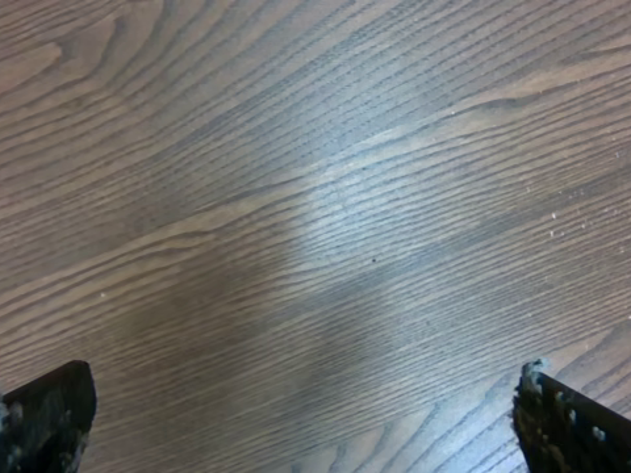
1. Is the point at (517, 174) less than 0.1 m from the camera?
No
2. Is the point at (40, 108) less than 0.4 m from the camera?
Yes
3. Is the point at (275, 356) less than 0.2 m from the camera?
No
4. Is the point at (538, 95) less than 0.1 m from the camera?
No
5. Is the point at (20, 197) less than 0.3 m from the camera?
Yes
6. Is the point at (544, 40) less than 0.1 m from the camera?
No
